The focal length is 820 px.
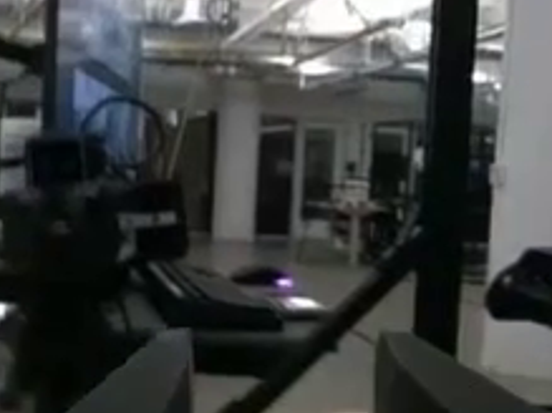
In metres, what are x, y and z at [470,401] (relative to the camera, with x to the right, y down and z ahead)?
(0.020, 0.020, 0.085)

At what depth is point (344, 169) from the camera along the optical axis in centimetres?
436.4

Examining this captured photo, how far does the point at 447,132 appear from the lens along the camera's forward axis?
2.059 ft

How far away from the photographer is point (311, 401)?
2.358 ft

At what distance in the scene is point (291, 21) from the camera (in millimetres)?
4438

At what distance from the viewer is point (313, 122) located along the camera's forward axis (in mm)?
4352

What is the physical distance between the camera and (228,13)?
4396mm

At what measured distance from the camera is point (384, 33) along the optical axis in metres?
4.42

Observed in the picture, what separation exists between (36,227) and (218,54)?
4001 mm

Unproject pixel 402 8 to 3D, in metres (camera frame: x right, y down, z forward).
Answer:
(0.652, -1.041, 4.390)

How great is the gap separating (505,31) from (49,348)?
3.02 metres

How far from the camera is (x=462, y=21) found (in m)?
0.62

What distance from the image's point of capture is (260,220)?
4390mm

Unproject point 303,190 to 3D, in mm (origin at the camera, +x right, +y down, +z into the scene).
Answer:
(135, -85, 4375)
